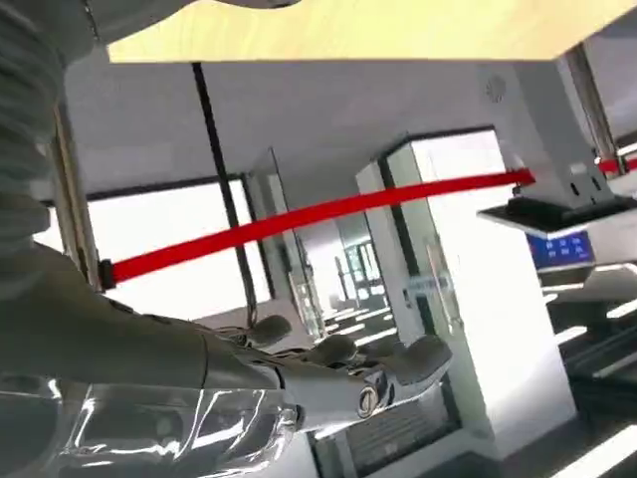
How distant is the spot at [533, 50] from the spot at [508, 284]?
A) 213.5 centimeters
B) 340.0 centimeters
B) 340.0 centimeters
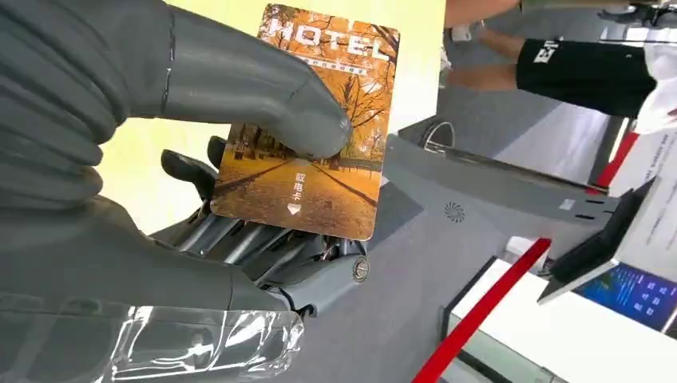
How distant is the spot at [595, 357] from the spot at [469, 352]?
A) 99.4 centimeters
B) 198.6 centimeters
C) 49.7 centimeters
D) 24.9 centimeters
A) 99.4 centimeters
